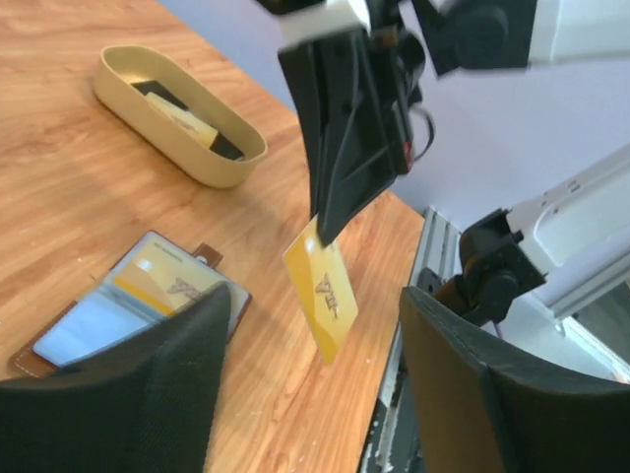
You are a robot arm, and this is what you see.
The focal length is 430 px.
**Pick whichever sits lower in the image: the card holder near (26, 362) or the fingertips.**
The card holder near (26, 362) is lower in the image.

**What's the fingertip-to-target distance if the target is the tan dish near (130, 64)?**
It's 44.7 centimetres.

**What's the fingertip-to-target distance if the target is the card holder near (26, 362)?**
It's 18.3 centimetres.

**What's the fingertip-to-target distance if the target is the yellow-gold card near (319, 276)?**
It's 10.4 centimetres.

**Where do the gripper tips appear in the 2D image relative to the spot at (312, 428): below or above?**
The gripper tips appear above the spot at (312, 428) in the 2D image.

